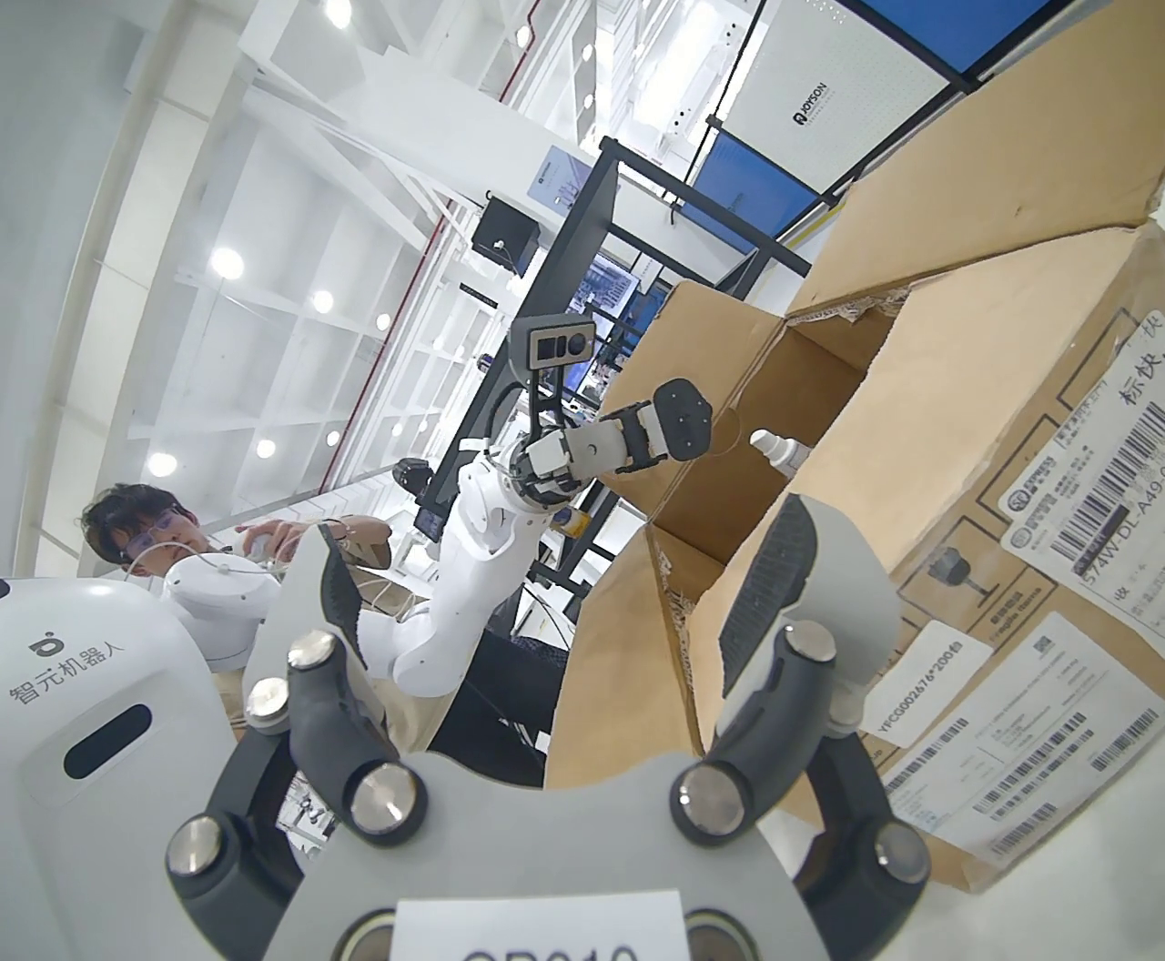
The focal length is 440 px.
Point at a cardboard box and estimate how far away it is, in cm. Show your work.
Location: (766, 375)
Opposite edges: (643, 337), (790, 436)
Apparent span = √((790 - 643)² + (436 - 337)²) = 177 px
Real span ≈ 17.7 cm
Depth = focal length · real span / apparent span = 440 · 17.7 / 177 = 44.0 cm
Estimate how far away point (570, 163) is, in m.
3.566
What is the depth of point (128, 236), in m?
3.345
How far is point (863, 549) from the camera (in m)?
0.082
